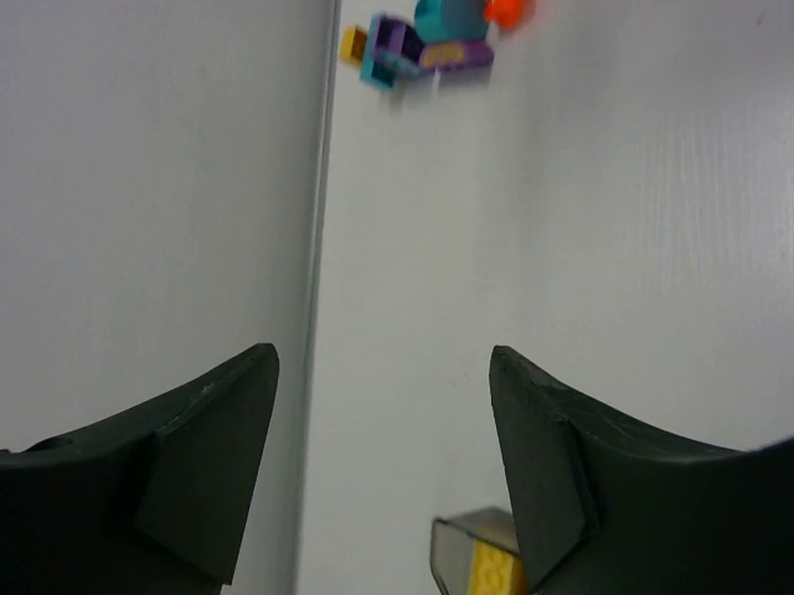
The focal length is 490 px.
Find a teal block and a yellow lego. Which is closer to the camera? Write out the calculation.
Teal block: pixel (442, 21), depth ~ 39.1 cm
Yellow lego: pixel (354, 42), depth ~ 47.0 cm
Comparison: 39.1 < 47.0
Closer: teal block
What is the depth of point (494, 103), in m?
0.410
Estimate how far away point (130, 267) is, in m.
0.510
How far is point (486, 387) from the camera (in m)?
0.389
